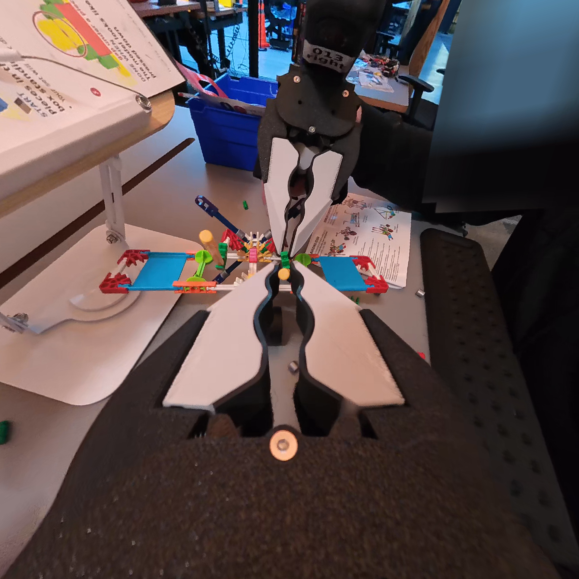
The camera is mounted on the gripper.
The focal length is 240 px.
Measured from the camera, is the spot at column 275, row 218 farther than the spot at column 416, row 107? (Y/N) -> N
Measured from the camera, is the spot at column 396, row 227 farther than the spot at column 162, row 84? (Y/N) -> Y
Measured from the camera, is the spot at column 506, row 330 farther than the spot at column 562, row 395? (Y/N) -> Y
